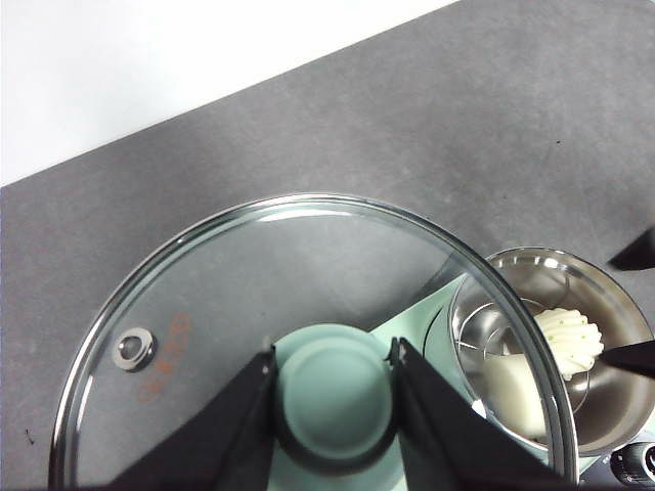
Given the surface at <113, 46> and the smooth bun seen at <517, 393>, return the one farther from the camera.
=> It would be the surface at <113, 46>.
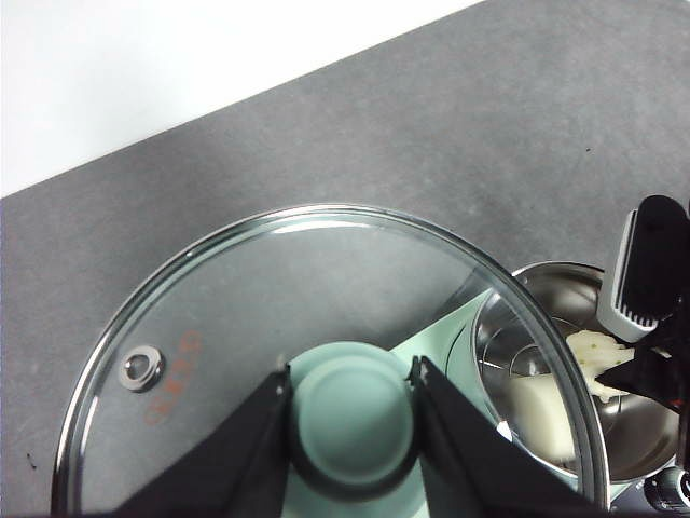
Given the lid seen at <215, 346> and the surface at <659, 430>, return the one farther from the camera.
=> It would be the surface at <659, 430>.
